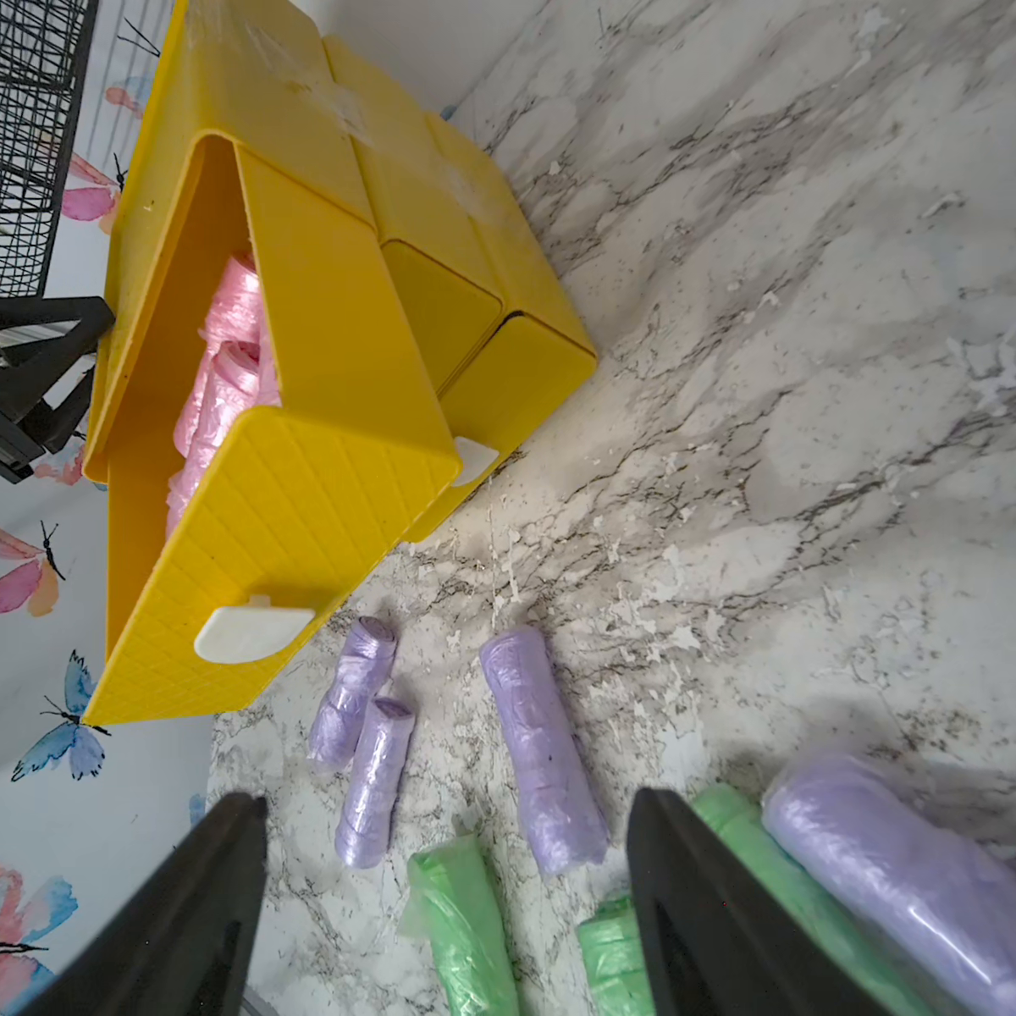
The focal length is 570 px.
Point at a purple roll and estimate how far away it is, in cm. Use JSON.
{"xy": [560, 813], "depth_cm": 26.2}
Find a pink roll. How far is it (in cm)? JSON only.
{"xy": [238, 298], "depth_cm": 25.4}
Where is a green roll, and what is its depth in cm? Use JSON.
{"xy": [453, 908], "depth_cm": 29.6}
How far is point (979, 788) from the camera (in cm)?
18.1
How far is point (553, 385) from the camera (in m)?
0.33
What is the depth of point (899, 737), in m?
0.20
